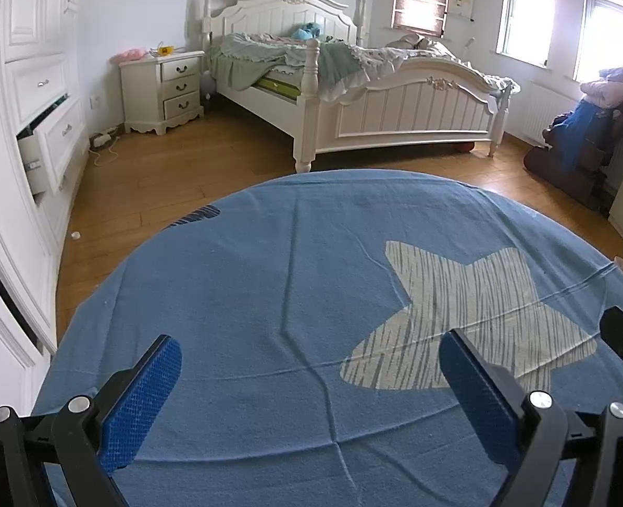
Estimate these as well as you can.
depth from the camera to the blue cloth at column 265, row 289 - 0.2 m
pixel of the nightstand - column 161, row 90
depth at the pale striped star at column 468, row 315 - 0.2 m
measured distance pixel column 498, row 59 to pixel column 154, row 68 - 3.5 m
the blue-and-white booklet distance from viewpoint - Not in view
